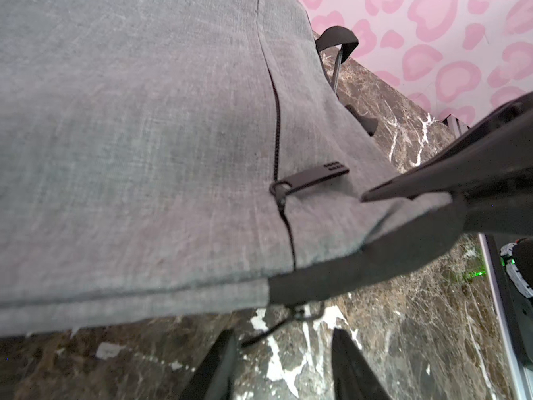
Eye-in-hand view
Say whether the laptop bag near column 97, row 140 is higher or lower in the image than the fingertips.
Higher
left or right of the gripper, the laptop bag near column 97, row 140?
Left
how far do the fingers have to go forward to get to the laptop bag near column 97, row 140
2.3 cm
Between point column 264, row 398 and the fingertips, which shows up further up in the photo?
The fingertips
